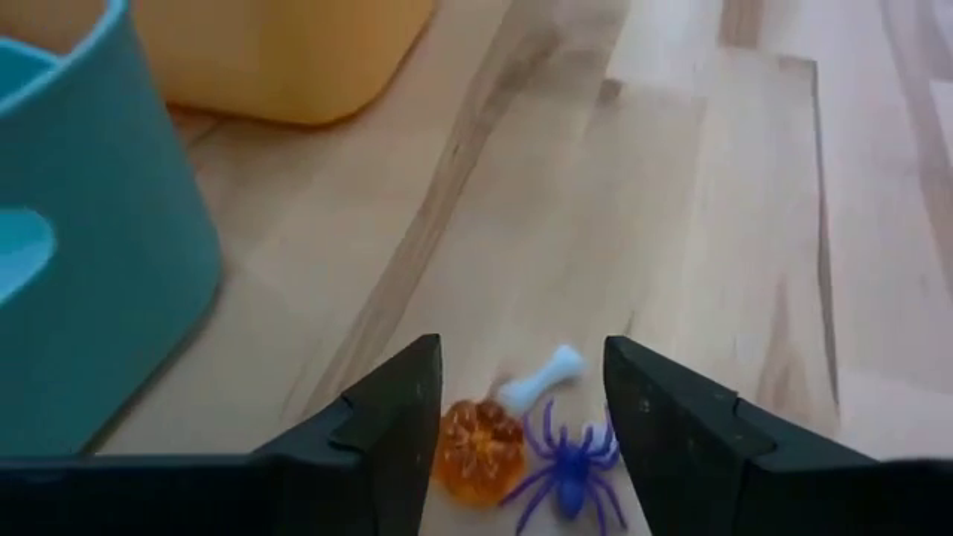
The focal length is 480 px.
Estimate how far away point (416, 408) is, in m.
0.079
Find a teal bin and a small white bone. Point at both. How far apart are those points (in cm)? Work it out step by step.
Teal bin: at (110, 261), depth ≈ 10.1 cm
Small white bone: at (517, 395), depth ≈ 12.6 cm
Difference in the image plane ≈ 9.4 cm
Depth difference = 12.6 - 10.1 = 2.5 cm
Distance = √(difference in the image plane² + depth difference²) = √(9.4² + 2.5²) = 9.7 cm
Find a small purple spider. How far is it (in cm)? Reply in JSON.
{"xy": [571, 475], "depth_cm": 11.4}
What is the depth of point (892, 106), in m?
0.194
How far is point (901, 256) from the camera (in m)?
0.151
